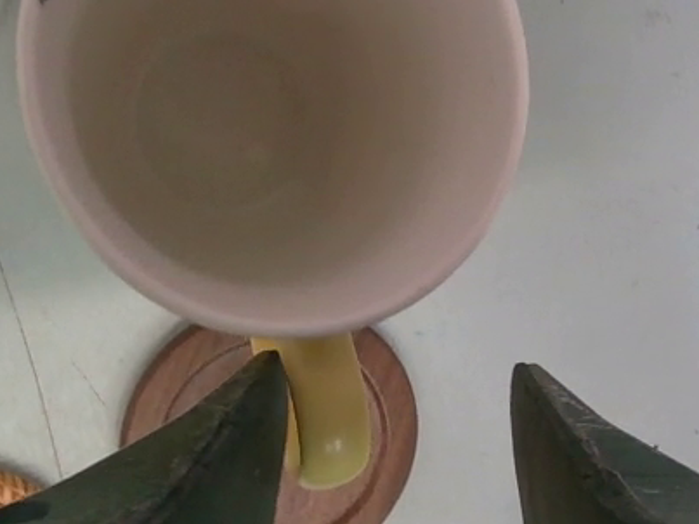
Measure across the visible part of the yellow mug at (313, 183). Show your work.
Physical size ~ 7.2 cm
Edge pixels: (51, 183), (509, 183)
Size in the image = 509 - 51 = 458 px
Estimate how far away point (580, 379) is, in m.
0.268
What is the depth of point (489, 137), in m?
0.133
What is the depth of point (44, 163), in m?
0.105
